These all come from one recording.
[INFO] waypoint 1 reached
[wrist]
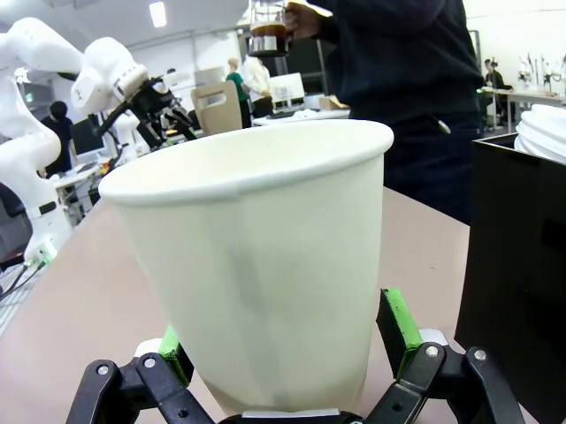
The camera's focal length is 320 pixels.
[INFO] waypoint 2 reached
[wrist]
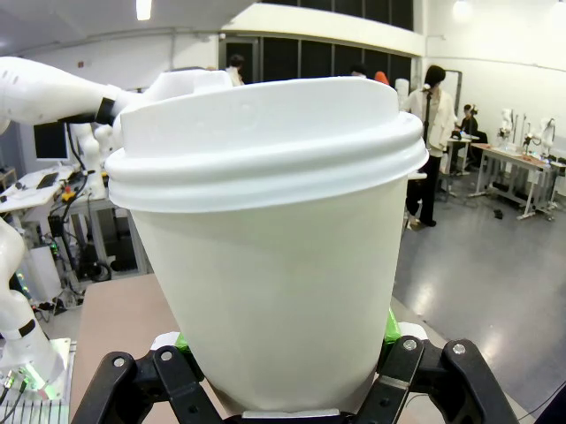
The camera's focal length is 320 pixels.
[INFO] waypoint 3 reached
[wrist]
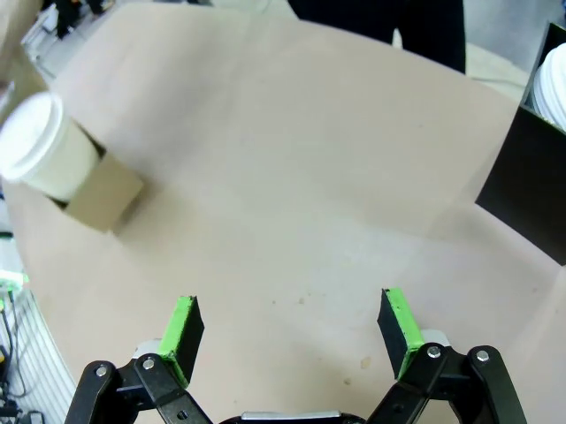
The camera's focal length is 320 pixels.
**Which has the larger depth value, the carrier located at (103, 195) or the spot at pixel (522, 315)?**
Probably the carrier located at (103, 195).

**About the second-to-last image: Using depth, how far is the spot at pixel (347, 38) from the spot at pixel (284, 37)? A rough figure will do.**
Roughly 140 centimeters in a straight line.

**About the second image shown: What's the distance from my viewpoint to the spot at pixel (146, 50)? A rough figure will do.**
It's roughly 514 centimeters from the lens.

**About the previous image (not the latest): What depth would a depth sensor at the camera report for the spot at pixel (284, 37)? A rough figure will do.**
About 575 centimeters.

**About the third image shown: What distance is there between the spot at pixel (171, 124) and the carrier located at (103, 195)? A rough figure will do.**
Approximately 15 centimeters.

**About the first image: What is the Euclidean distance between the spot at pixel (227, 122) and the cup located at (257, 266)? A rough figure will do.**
I get 74 centimeters.

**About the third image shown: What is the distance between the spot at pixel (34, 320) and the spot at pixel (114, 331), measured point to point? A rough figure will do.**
49 centimeters

